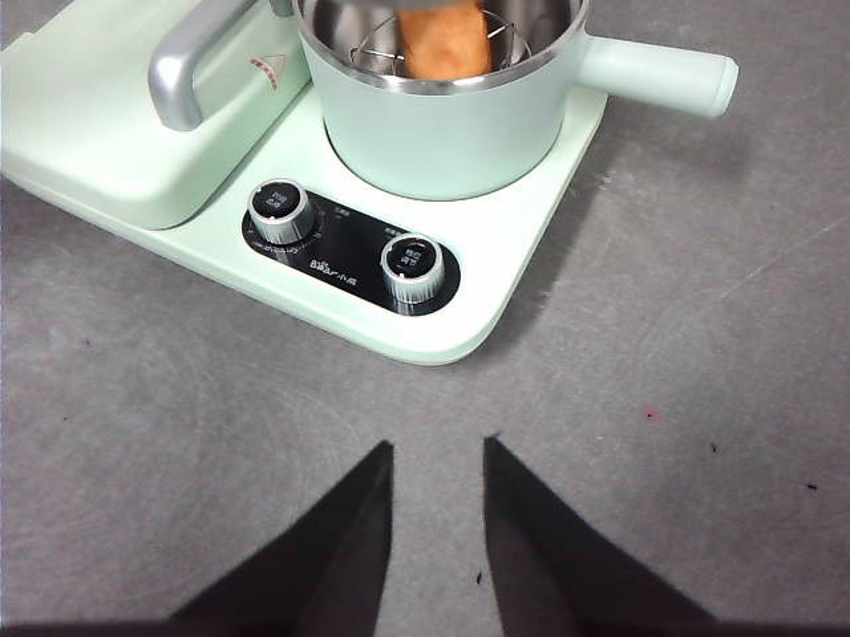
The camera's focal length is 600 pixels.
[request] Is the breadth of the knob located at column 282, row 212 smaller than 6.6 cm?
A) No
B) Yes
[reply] B) Yes
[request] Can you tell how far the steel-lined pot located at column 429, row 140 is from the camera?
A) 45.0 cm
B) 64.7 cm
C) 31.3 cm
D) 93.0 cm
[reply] C) 31.3 cm
